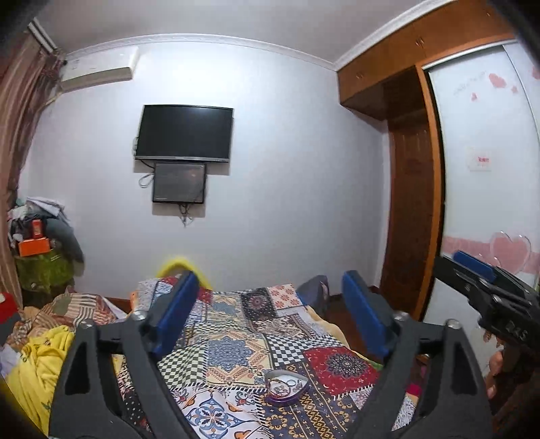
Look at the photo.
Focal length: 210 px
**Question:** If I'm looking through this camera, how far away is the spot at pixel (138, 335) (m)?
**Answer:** 0.063 m

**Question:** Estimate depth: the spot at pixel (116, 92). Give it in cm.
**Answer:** 113.1 cm

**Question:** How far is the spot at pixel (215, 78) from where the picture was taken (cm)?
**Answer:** 140.3 cm

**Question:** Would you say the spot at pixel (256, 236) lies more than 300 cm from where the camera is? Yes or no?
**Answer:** no

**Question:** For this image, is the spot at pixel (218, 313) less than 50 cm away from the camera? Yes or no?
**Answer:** no

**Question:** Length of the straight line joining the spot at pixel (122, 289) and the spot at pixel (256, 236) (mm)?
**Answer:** 1229 mm

